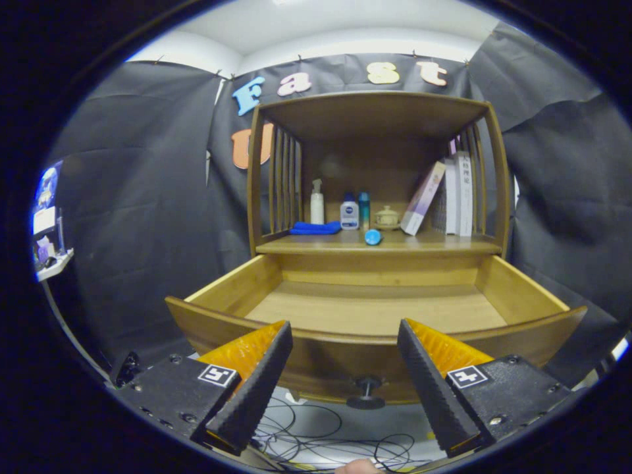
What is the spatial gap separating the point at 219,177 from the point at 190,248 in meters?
0.49

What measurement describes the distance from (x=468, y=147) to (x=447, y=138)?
0.491 feet

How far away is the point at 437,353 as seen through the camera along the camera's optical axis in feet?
0.28

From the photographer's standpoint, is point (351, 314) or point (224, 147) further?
point (224, 147)

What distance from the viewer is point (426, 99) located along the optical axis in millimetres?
318

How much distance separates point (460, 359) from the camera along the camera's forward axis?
2.75 inches

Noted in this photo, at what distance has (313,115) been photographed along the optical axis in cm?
46.0

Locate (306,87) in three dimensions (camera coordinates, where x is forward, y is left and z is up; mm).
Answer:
(989, 114, 1057)

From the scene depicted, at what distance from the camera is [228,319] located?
0.18 m

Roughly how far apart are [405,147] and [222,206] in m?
1.00

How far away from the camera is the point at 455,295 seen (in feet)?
1.20

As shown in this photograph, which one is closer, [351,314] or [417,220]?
[351,314]

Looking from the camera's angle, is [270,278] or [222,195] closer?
[270,278]

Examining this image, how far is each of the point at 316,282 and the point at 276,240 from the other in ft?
0.51

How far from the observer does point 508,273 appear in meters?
0.25

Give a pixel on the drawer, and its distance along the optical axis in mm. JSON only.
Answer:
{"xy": [376, 309], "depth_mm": 372}

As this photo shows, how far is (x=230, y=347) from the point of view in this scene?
10.0 cm

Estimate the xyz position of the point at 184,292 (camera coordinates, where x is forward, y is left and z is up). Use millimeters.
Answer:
(908, 701, -318)
